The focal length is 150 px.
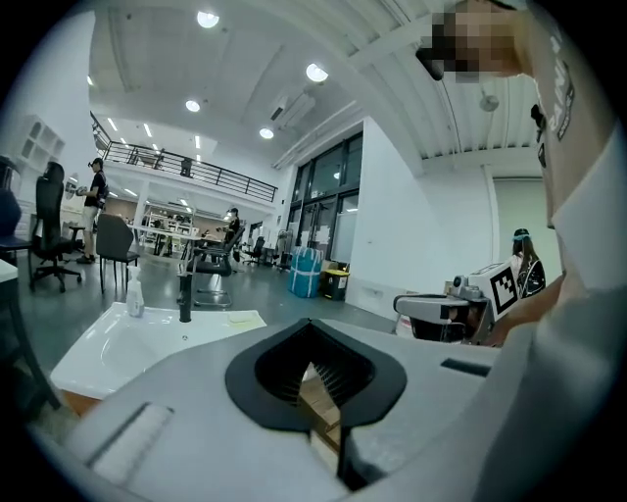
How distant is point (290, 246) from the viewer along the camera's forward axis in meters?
5.666

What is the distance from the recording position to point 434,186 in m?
1.906

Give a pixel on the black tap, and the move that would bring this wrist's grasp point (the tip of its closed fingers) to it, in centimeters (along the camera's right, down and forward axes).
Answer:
[185, 297], offset (-46.1, 12.8, 31.4)

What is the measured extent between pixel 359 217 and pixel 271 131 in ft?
15.547

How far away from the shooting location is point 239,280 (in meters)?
2.996

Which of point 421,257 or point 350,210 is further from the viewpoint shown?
point 350,210

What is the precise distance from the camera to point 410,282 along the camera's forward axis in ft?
6.812

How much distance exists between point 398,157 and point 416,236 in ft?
5.438

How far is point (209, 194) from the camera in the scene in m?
4.959

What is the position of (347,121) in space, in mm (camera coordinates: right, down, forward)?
(1116, -3931, 3700)

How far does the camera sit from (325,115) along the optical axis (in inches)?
163.19

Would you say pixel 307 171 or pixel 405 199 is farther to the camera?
pixel 307 171

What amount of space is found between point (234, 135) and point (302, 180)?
3713 mm

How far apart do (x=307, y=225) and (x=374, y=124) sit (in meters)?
3.645

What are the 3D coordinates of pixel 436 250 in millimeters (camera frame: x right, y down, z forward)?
(1889, 46, 1844)

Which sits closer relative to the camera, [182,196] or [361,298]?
[361,298]

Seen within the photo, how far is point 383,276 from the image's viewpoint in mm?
2456

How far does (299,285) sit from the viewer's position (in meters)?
2.694
